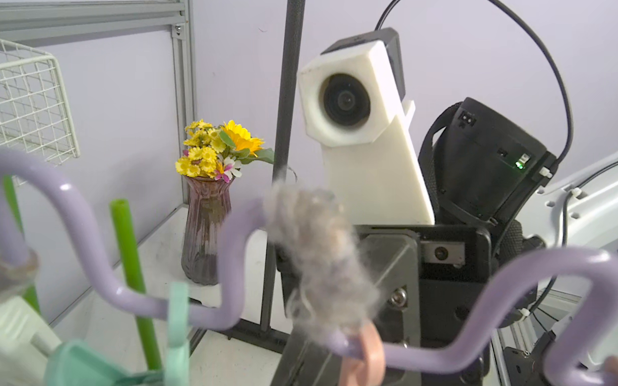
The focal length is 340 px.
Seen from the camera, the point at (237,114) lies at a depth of 0.77 metres.
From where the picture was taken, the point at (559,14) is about 0.55 metres away.
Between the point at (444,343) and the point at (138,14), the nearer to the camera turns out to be the point at (444,343).
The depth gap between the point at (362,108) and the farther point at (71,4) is 0.34 metres.
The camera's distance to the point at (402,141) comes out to 0.14 metres.
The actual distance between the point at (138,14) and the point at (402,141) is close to 0.60 metres.
